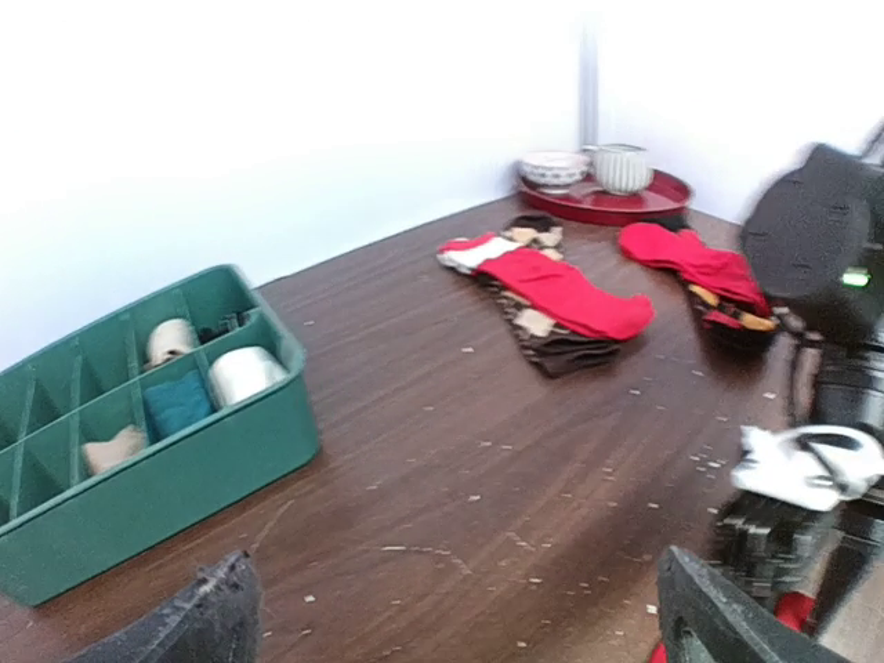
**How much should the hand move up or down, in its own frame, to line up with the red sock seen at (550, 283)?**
down 5.2 cm

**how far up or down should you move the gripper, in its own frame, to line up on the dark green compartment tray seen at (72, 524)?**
down 10.2 cm

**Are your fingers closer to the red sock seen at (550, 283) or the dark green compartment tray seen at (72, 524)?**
dark green compartment tray

